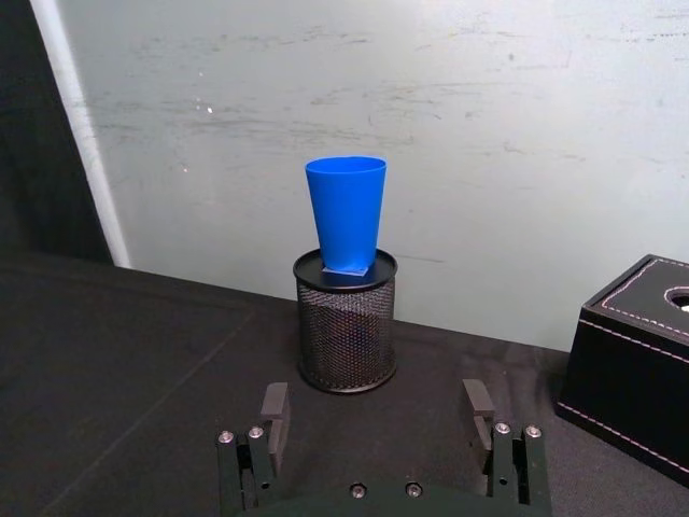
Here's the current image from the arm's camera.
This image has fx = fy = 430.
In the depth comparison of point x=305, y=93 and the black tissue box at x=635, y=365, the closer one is the black tissue box at x=635, y=365.
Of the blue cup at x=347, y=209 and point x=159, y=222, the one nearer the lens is the blue cup at x=347, y=209.
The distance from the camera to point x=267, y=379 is 0.366 m.
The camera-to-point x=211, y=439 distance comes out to 0.307 m.
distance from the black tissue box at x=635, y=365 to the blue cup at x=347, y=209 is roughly 0.212 m
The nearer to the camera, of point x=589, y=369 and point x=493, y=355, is point x=589, y=369.
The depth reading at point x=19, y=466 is 0.289 m.
